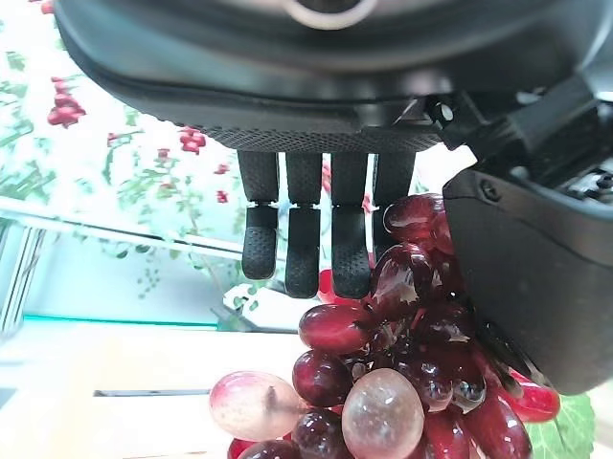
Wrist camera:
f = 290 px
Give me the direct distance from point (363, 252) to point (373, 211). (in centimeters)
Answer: Roughly 2.0 centimeters.
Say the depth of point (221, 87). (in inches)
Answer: Roughly 2.1 inches.
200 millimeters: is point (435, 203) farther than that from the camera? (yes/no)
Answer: No.
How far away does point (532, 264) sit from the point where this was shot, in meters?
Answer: Roughly 0.061 meters.
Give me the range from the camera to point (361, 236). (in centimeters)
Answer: Roughly 12.6 centimeters.
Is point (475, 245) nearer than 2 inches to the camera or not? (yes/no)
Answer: No.
